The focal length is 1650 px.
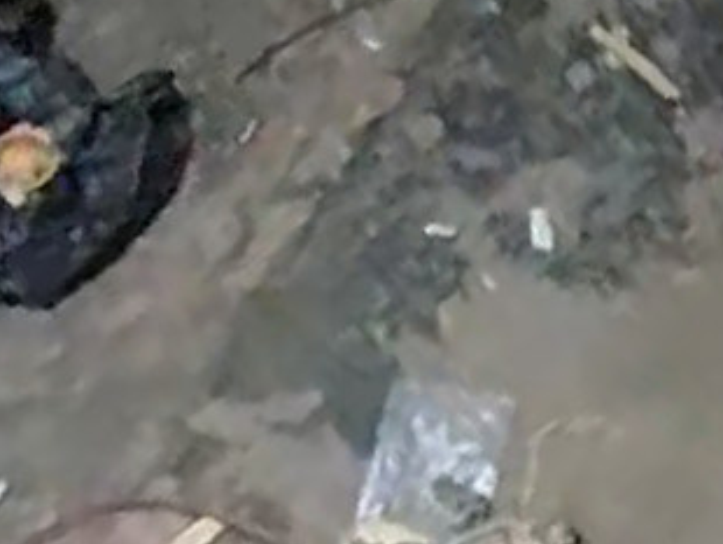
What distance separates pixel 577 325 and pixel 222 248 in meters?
0.366

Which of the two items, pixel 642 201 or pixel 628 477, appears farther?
pixel 642 201

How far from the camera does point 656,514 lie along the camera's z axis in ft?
4.942

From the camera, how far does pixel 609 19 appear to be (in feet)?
5.787

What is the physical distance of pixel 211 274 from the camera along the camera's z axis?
167.2 cm

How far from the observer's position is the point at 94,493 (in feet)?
5.219

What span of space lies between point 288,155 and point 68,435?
0.360 m

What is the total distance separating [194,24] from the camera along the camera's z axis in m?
1.777

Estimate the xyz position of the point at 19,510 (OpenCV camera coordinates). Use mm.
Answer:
(-319, 222, 1601)

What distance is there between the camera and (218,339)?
64.01 inches

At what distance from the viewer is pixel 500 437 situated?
156.1cm

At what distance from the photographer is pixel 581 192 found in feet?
5.581

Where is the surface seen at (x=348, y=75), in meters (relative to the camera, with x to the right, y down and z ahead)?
(-0.014, -0.212, 1.784)

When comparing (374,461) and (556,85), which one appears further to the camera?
(556,85)

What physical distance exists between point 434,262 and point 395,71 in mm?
241

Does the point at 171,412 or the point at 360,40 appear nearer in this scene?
the point at 171,412

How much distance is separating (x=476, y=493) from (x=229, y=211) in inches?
15.64

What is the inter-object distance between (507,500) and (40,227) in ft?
1.828

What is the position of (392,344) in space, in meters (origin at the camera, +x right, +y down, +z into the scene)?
(0.031, 0.070, 1.624)

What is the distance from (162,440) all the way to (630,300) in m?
0.475

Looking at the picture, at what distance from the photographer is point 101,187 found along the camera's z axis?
1717mm
